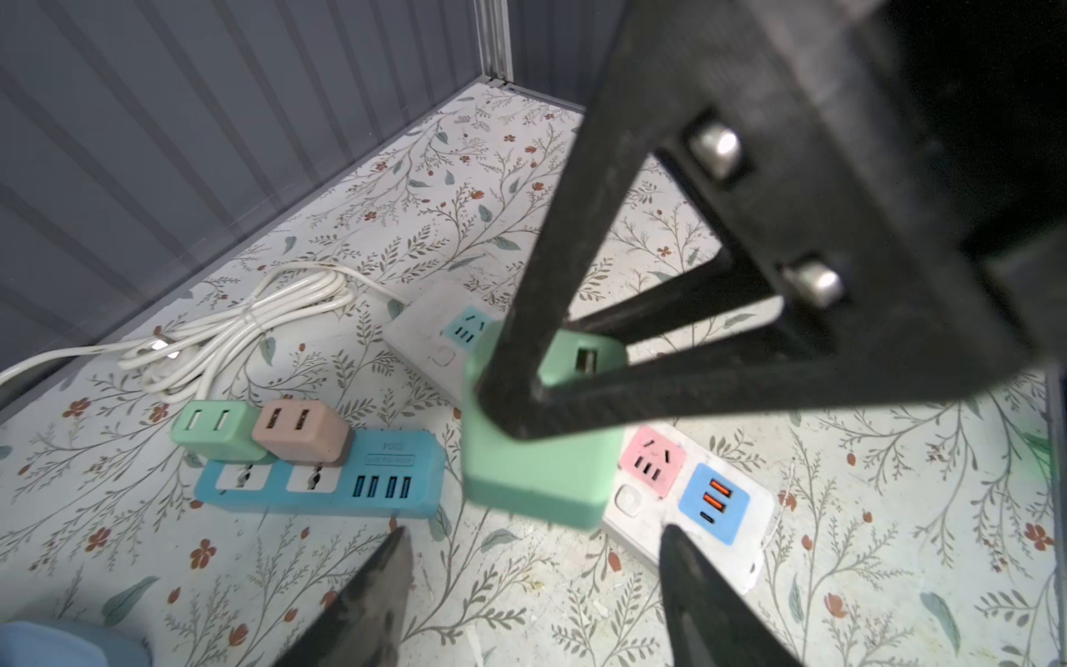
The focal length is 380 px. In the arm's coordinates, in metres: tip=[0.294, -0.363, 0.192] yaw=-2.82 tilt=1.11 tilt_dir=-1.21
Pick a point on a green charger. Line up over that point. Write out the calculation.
Green charger: at (550, 478)
Spot straight below the gripper: (550, 601)
Error right in the picture ~ 0.006 m
Error up in the picture ~ 0.013 m
Picture right, in the arm's axes = (cos(yaw), sin(yaw)) = (cos(-2.82), sin(-2.82)) = (-0.949, -0.316)
Picture up, in the arm's axes = (-sin(yaw), cos(yaw)) = (0.316, -0.949)
Move = error right * picture right + error up * picture up = 0.006 * (-0.949, -0.316) + 0.013 * (0.316, -0.949) = (-0.002, -0.014) m
Goal = tip + move = (0.294, -0.363) + (-0.002, -0.014) = (0.292, -0.377) m
Distance to move = sqrt((-0.002)**2 + (-0.014)**2) = 0.014 m
Lined up before moving (within 0.02 m)? 0.014 < 0.02, so yes
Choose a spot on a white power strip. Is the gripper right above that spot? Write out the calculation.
White power strip: at (435, 332)
Spot straight below the gripper: (550, 601)
Error right in the picture ~ -0.087 m
Error up in the picture ~ 0.172 m
Picture right, in the arm's axes = (cos(yaw), sin(yaw)) = (cos(-2.82), sin(-2.82)) = (-0.949, -0.316)
Picture up, in the arm's axes = (-sin(yaw), cos(yaw)) = (0.316, -0.949)
Move = error right * picture right + error up * picture up = -0.087 * (-0.949, -0.316) + 0.172 * (0.316, -0.949) = (0.137, -0.136) m
Goal = tip + move = (0.294, -0.363) + (0.137, -0.136) = (0.431, -0.499) m
Distance to move = sqrt(0.137**2 + (-0.136)**2) = 0.193 m
Lined up (within 0.02 m)? 0.193 >= 0.02, so no
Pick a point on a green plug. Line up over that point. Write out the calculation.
Green plug: at (213, 424)
Spot straight below the gripper: (550, 601)
Error right in the picture ~ -0.198 m
Error up in the picture ~ 0.081 m
Picture right, in the arm's axes = (cos(yaw), sin(yaw)) = (cos(-2.82), sin(-2.82)) = (-0.949, -0.316)
Picture up, in the arm's axes = (-sin(yaw), cos(yaw)) = (0.316, -0.949)
Move = error right * picture right + error up * picture up = -0.198 * (-0.949, -0.316) + 0.081 * (0.316, -0.949) = (0.213, -0.014) m
Goal = tip + move = (0.294, -0.363) + (0.213, -0.014) = (0.507, -0.377) m
Distance to move = sqrt(0.213**2 + (-0.014)**2) = 0.213 m
Lined up before moving (within 0.02 m)? 0.213 >= 0.02, so no
